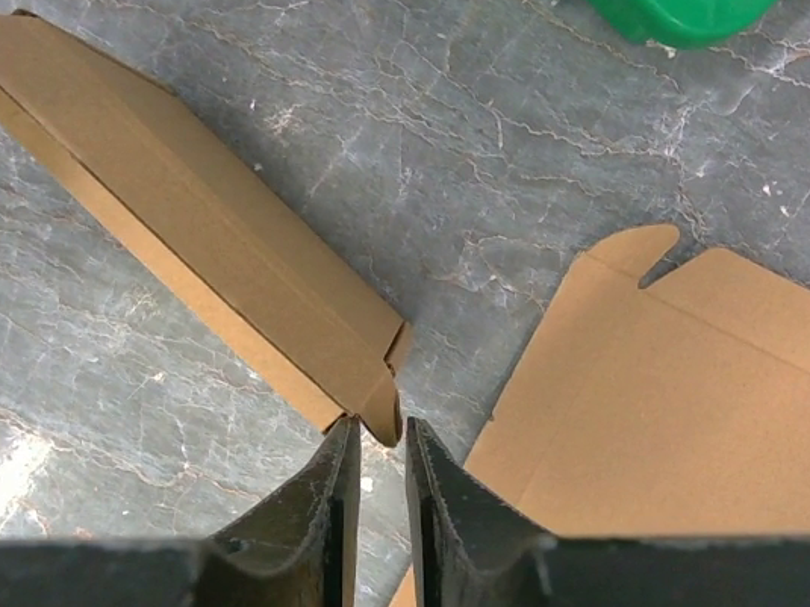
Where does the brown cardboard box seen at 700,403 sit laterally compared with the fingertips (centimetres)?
It comes to 12.7 centimetres to the right.

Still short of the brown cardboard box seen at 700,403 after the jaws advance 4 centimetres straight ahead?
Yes

